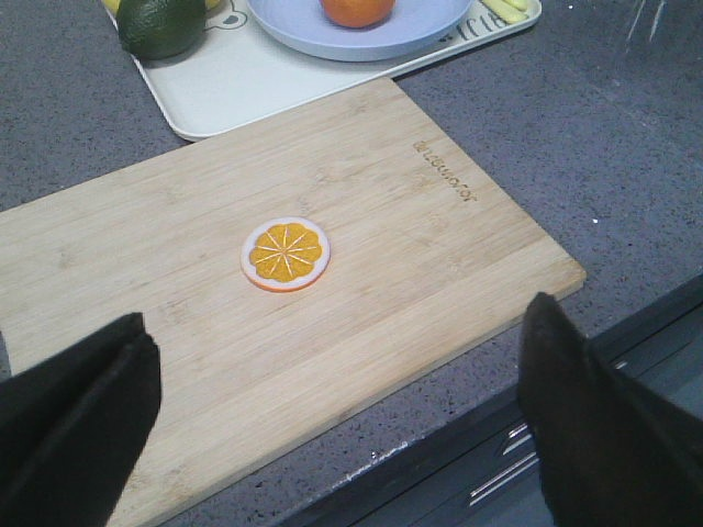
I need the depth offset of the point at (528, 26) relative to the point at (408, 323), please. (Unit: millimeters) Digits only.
206
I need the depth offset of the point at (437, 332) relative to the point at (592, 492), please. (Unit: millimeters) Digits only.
234
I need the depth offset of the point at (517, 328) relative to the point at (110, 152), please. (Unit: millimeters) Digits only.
-108
